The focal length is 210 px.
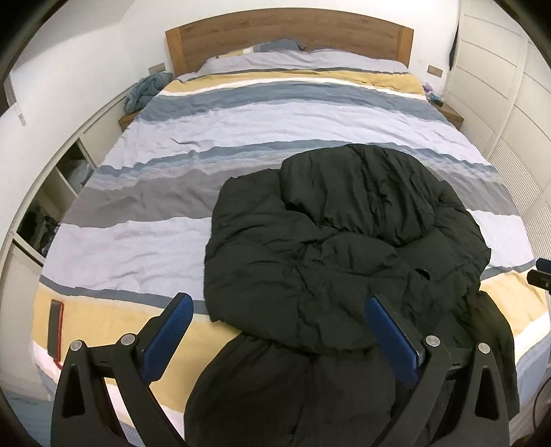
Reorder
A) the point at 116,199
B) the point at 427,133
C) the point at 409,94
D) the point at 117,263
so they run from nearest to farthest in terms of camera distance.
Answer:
the point at 117,263 < the point at 116,199 < the point at 427,133 < the point at 409,94

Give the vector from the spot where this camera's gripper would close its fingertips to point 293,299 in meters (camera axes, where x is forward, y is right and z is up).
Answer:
(0.113, 0.017, -0.044)

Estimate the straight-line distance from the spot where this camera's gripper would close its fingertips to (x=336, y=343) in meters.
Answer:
0.13

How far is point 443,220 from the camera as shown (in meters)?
0.29

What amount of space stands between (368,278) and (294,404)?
17.6cm

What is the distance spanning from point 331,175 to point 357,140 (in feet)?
1.08

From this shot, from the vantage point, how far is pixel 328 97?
75.9 centimetres

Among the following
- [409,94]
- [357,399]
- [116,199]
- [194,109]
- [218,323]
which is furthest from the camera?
[409,94]

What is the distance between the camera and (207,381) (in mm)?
211

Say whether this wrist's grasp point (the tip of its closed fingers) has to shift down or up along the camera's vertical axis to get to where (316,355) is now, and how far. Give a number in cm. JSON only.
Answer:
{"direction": "down", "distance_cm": 11.2}

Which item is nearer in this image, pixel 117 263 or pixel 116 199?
pixel 117 263

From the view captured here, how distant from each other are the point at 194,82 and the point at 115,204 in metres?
1.00

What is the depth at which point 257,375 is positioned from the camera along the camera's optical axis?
0.21m

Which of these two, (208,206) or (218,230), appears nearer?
(218,230)

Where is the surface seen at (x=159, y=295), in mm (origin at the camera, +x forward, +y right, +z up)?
(319, -209, -108)

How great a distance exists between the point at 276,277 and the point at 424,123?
3.043ft

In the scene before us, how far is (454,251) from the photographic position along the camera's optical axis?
24.8 cm

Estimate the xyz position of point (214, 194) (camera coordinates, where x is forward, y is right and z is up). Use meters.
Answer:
(0.446, -0.141, 0.086)

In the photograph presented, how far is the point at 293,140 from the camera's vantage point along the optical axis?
55.9 centimetres

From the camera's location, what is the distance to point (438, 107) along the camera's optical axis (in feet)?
3.49

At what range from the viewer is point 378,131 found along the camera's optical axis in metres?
0.59

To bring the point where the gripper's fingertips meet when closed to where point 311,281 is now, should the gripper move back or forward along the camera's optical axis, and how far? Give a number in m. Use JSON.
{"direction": "forward", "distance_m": 0.117}

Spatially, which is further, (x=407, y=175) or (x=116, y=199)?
(x=116, y=199)

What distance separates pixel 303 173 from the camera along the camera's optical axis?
34.9 cm

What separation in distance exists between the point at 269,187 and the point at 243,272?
18.2cm

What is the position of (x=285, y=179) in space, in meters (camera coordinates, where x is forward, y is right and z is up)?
(0.358, 0.011, 0.093)

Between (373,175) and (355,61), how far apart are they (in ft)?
3.94
